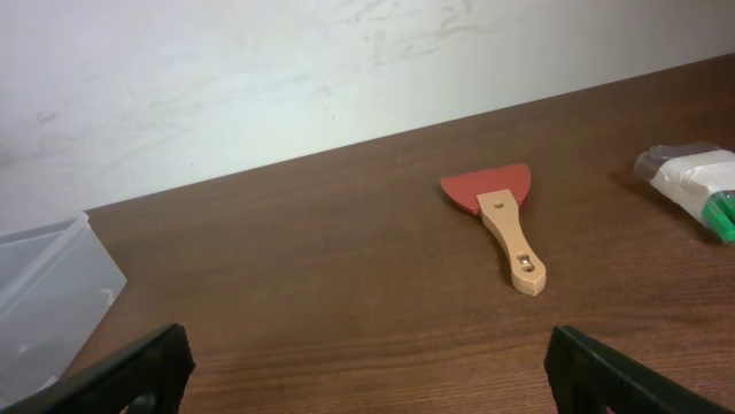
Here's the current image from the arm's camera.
Would a leftward sideways sweep of the gripper, in the camera's view, be the direction that could clip the pale wooden handle located at (498,206)?
Answer: no
To bring the container located at (62,280) to the middle of the view, should the image content be dragged left or right?
Answer: right
If the image gets a direction arrow showing which way the gripper must move to reach the pale wooden handle located at (498,206), does it point right or left?
Answer: right
